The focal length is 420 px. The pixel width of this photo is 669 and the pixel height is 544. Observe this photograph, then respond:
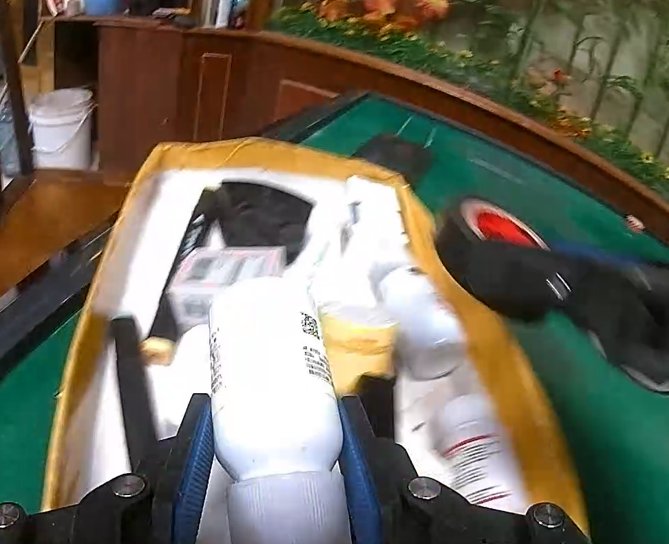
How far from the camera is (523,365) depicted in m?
0.185

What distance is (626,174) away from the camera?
1187 millimetres

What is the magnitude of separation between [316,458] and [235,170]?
23.0 centimetres

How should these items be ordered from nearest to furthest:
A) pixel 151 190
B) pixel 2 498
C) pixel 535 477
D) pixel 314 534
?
pixel 314 534
pixel 2 498
pixel 535 477
pixel 151 190

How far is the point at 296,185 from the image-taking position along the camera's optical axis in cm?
28.6

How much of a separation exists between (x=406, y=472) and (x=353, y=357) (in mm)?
93

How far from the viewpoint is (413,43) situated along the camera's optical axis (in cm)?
125.5

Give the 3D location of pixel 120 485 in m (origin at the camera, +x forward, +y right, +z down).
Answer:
(0.068, -0.042, 0.043)

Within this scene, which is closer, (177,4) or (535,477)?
(535,477)

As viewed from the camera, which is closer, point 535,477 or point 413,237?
point 535,477

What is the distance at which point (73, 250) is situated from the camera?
8.70 inches

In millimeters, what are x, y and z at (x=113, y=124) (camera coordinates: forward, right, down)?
(1466, -871, -612)

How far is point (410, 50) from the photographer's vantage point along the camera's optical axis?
4.140 ft

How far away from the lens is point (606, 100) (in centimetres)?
115.8

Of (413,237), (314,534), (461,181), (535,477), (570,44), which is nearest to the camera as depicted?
(314,534)

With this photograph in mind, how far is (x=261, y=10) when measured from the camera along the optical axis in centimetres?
127.0

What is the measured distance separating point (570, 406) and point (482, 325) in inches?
3.98

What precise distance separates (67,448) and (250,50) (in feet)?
4.915

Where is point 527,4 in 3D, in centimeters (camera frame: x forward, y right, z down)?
(106.9, 65.8, -86.2)

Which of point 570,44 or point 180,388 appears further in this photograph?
point 570,44

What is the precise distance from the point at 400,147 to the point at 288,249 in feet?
1.068

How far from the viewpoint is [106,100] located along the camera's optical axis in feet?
4.644

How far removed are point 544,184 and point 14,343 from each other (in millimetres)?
695
